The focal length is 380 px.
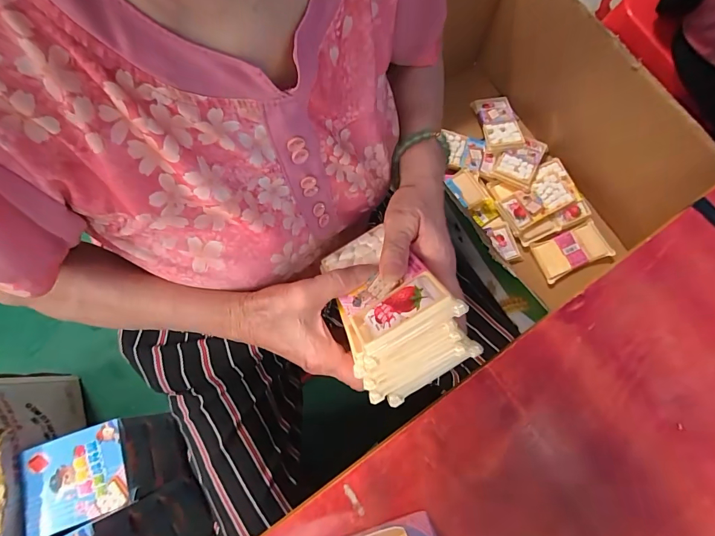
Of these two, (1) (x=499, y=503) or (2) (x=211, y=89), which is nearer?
(2) (x=211, y=89)

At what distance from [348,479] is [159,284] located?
0.217 meters

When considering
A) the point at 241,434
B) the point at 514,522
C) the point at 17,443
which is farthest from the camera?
the point at 17,443

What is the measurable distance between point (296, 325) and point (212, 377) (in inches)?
9.03

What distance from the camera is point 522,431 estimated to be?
305 mm

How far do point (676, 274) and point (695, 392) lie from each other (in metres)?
0.101

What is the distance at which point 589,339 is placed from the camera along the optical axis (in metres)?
0.327

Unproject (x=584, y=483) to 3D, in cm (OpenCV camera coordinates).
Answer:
(17.7, 16.9, 29.8)

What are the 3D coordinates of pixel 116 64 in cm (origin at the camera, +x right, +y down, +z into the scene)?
(-11.4, -9.6, 18.1)

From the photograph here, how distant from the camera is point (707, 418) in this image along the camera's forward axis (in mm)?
314

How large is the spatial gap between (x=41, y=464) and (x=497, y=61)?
1.126 m

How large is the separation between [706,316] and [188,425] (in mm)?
554

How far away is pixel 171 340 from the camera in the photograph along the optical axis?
0.452 m

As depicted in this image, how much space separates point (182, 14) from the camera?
179 mm

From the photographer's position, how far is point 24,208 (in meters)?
0.216

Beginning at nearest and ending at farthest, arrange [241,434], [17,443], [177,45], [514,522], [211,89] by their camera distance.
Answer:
[177,45]
[211,89]
[514,522]
[241,434]
[17,443]

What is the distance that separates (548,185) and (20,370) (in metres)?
1.268

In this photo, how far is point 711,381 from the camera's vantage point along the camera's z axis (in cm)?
32.1

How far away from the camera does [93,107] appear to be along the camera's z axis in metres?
0.189

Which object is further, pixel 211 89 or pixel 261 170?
pixel 261 170

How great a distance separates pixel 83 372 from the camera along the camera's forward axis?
95.6 cm

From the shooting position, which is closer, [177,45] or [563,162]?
[177,45]

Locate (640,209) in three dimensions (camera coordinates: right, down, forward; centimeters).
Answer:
(47.9, -9.9, 64.7)
